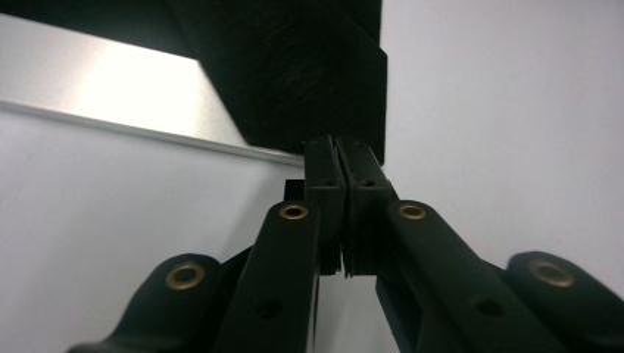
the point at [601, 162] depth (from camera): 14.6 cm
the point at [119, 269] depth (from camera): 9.0 cm
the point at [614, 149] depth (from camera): 15.1 cm
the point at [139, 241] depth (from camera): 9.3 cm
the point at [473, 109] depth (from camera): 13.9 cm
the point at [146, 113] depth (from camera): 10.6 cm
